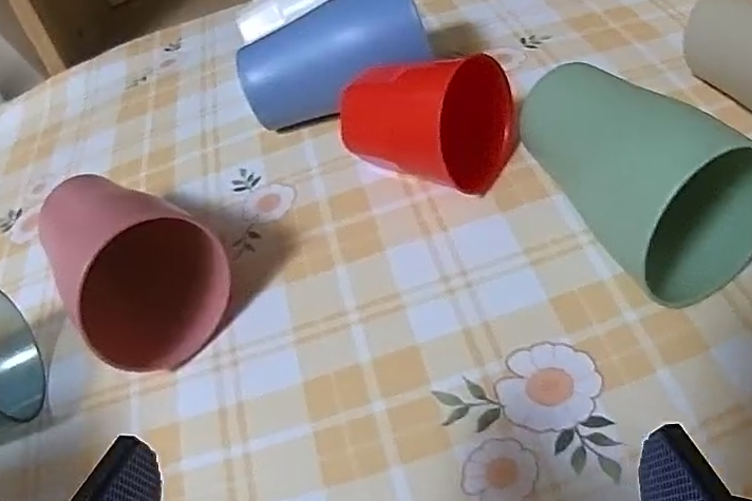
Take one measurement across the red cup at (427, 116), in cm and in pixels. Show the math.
Actual span ≈ 5.4 cm
Endpoints: (421, 63), (435, 180)
Span in pixels = √((435 − 421)² + (180 − 63)²) = 118 px
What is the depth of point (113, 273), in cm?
30.7
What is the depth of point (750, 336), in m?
0.228
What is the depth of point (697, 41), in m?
0.307
